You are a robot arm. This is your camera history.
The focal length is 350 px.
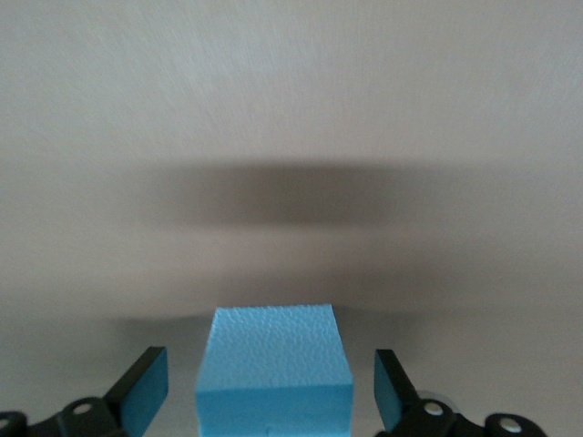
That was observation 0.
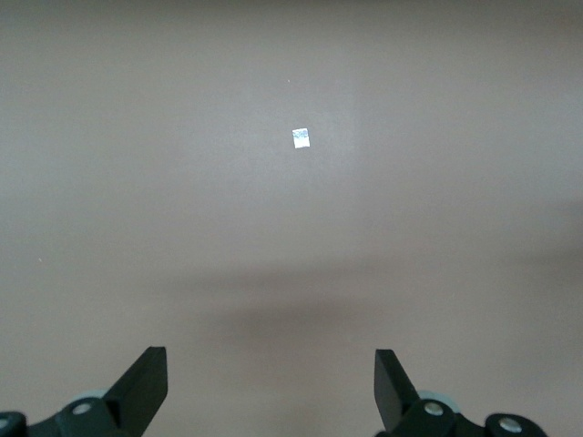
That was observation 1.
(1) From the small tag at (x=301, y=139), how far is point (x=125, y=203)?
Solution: 12.0 inches
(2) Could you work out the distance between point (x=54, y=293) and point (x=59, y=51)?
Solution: 15.4 inches
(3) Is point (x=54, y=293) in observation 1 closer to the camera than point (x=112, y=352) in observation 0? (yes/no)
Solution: no
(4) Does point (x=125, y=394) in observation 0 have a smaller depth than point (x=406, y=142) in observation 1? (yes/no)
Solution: yes
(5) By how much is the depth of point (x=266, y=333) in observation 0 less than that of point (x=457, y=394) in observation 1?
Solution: 18.3 inches
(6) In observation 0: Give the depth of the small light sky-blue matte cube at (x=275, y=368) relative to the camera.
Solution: 5.2 inches
